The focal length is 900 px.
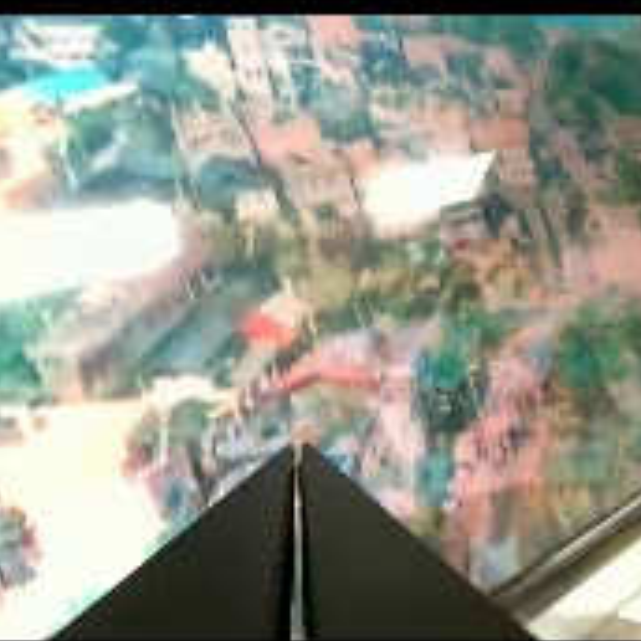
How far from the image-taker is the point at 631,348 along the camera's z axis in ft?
2.90

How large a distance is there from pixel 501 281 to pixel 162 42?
35.1 cm

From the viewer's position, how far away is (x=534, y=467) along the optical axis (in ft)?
2.52

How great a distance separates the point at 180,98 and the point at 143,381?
0.20 meters

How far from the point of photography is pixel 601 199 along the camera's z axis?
2.939 feet

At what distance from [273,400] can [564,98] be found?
469 mm

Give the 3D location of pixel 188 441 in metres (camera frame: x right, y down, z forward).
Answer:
(-0.084, 0.077, 0.568)

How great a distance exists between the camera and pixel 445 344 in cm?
72.6

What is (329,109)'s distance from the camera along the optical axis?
0.69 metres

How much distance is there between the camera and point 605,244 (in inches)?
34.90

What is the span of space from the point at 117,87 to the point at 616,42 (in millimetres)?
601

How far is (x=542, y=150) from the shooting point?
2.786 feet

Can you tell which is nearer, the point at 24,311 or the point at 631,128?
the point at 24,311

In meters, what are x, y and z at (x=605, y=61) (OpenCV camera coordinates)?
(0.294, -0.268, 0.942)

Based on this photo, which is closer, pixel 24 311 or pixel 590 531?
pixel 24 311

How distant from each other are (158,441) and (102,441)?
37mm

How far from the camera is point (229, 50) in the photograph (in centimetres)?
64.3

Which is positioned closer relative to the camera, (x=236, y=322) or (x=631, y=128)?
(x=236, y=322)

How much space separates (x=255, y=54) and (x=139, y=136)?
0.12m

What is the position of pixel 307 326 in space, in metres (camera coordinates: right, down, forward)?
(-0.009, 0.004, 0.643)

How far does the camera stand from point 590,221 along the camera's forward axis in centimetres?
87.8
